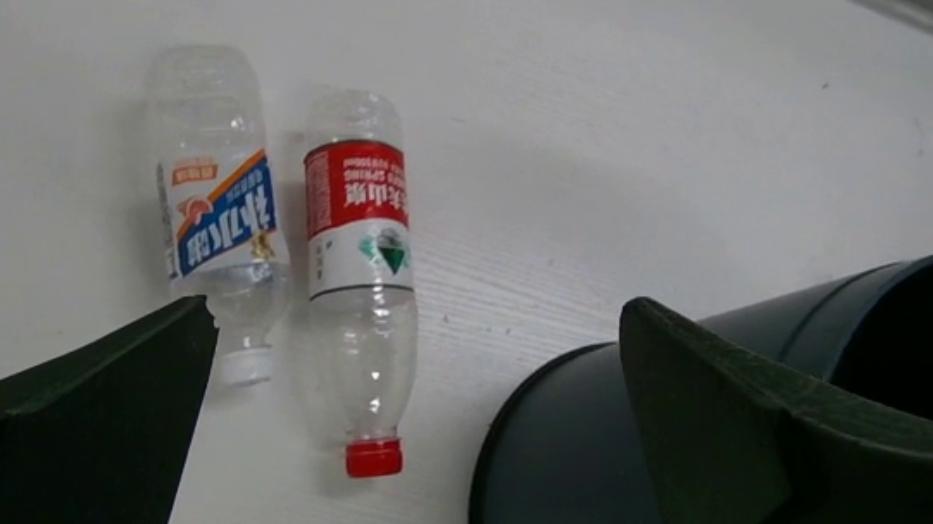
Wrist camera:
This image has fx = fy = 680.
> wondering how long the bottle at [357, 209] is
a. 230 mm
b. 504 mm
a.
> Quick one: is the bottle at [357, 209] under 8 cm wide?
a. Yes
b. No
a.
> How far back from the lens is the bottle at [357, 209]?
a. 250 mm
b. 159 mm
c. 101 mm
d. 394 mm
d.
